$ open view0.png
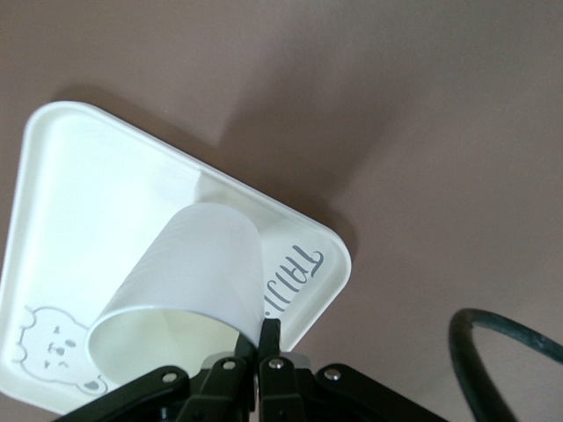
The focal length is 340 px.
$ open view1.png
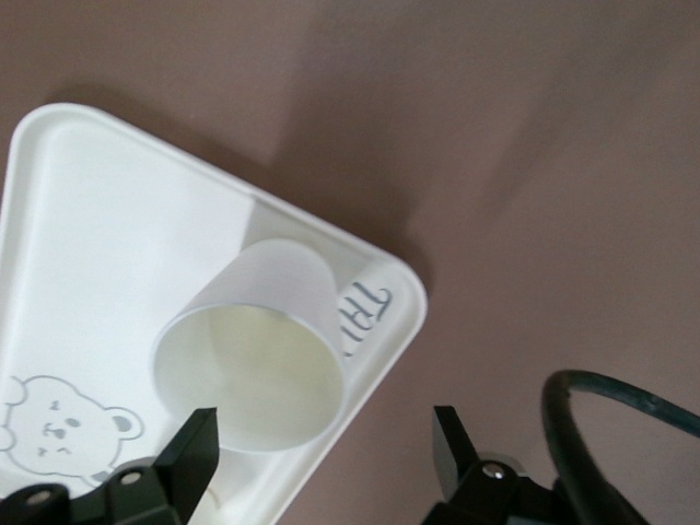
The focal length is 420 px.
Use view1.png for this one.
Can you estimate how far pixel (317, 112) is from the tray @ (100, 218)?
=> 12.8 cm
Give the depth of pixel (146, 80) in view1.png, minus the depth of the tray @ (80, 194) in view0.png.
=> -3.4 cm
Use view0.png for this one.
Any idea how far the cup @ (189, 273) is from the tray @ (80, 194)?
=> 14.0 cm
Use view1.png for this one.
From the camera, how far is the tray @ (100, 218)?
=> 22.2 cm
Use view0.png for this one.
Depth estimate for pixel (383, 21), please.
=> 17.4 cm
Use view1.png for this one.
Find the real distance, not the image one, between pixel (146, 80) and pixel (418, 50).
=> 12.6 cm
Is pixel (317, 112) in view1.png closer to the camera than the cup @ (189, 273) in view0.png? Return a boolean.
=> False
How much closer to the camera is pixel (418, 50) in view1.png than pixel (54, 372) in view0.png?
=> 13.4 cm
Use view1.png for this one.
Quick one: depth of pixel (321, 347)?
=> 20.4 cm
